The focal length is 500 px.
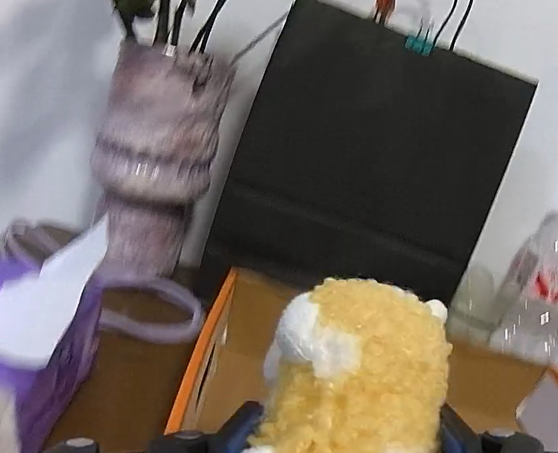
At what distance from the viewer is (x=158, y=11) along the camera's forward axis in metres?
0.449

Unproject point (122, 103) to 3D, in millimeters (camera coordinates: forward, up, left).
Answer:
(463, 123, 155)

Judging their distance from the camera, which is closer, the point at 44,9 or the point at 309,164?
the point at 309,164

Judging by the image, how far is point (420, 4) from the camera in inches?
20.76

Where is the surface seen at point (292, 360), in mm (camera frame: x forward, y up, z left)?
(127, -35, -3)

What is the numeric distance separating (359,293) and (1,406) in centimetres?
20.2

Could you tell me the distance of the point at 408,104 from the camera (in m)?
0.460

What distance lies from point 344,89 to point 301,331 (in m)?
0.373

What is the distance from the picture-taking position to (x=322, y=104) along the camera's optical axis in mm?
465

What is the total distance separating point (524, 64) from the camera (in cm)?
53.1

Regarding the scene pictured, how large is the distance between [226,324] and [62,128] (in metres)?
0.363

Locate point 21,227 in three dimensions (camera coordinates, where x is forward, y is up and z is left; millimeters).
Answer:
(487, 6, 279)

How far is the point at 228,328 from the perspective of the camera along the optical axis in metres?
0.442

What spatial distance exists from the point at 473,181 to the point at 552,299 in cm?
21.4

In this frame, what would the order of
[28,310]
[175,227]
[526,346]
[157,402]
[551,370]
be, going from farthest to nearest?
[526,346], [175,227], [551,370], [157,402], [28,310]

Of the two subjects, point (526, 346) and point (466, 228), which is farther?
point (526, 346)

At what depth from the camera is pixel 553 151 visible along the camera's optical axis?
553 millimetres

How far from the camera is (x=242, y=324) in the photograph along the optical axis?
0.440m

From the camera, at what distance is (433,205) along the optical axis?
0.470 meters

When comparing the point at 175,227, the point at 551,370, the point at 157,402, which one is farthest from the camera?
the point at 175,227

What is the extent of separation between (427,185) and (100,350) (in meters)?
0.334

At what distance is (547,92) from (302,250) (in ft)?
1.186

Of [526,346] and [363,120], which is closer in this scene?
[363,120]
